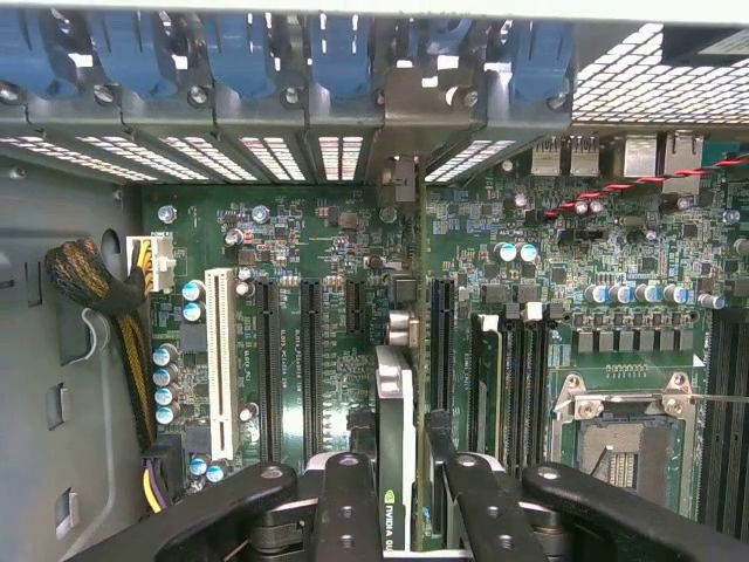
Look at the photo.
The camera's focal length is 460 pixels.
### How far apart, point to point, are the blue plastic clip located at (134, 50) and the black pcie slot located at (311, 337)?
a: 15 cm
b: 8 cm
a

